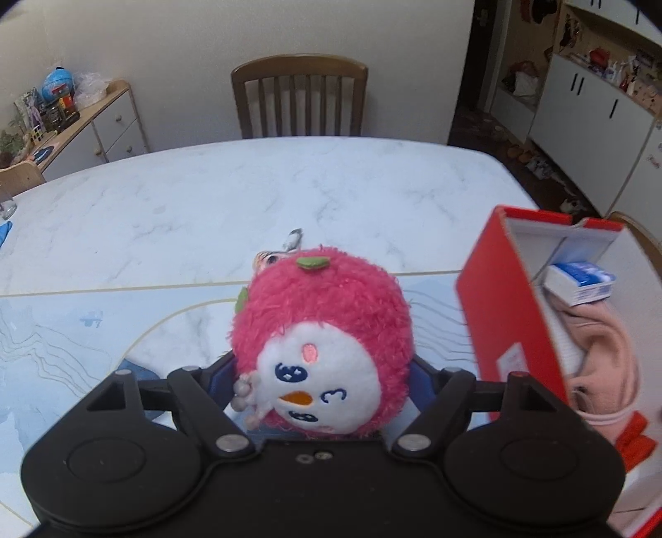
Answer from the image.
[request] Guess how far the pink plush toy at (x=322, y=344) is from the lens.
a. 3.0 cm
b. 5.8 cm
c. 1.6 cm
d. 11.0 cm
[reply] d
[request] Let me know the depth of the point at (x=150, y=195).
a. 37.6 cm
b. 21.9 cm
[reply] a
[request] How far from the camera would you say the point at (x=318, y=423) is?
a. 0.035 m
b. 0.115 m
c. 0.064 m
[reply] b
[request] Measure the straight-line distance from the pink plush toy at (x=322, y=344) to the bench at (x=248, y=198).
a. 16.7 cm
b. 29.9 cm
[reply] b
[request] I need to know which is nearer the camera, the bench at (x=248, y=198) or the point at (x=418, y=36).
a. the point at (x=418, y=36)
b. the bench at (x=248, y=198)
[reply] b
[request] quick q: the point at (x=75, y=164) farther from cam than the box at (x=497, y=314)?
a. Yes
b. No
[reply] a
